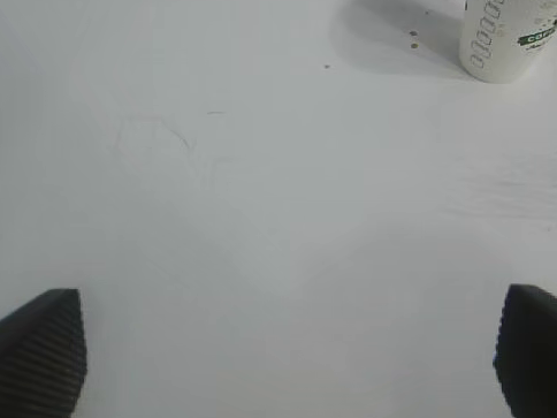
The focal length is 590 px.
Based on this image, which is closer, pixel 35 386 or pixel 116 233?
pixel 35 386

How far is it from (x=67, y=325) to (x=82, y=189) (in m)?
0.310

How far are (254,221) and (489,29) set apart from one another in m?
0.201

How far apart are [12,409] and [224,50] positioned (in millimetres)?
403

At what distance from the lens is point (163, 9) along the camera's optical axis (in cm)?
49.6

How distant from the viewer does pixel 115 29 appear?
487mm

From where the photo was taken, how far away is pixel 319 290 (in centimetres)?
35.9

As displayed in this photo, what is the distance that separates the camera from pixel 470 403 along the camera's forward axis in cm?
32.1

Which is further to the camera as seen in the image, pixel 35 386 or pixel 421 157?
pixel 421 157

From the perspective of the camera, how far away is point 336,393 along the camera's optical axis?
328mm

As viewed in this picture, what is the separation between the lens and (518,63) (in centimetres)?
41.1

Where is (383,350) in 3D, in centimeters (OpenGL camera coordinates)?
(6.0, -8.0, -33.8)

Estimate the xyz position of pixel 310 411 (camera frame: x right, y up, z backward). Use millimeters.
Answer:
(17, -109, -325)

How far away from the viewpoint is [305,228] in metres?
0.380

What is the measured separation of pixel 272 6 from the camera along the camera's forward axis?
491 millimetres

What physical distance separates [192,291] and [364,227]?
114mm

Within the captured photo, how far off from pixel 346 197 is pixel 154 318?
14.2cm

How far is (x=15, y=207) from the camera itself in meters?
0.405

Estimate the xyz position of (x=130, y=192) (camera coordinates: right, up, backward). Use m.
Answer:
(-0.099, 0.011, -0.404)

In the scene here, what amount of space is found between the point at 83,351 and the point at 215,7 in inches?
16.46
